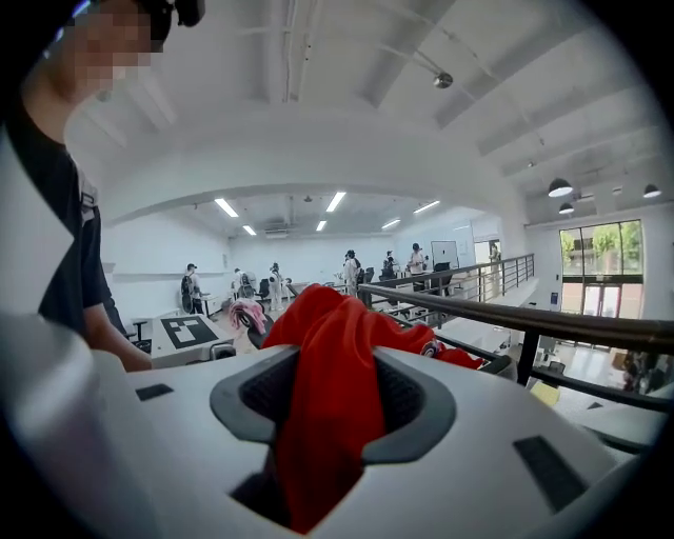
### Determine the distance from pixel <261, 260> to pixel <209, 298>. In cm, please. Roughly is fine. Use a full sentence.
The Euclidean distance from pixel <261, 260> to pixel <209, 298> measures 219 centimetres.

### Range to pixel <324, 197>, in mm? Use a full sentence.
The depth of pixel <324, 197> is 4545 millimetres.

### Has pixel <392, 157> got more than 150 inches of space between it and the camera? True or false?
False

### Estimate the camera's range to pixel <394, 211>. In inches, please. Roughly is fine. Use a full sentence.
The estimated depth of pixel <394, 211> from the camera is 204 inches.

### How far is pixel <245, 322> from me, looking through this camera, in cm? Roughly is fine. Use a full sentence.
The depth of pixel <245, 322> is 98 centimetres.

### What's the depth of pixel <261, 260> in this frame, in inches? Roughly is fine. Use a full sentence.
From the lens, pixel <261, 260> is about 215 inches away.

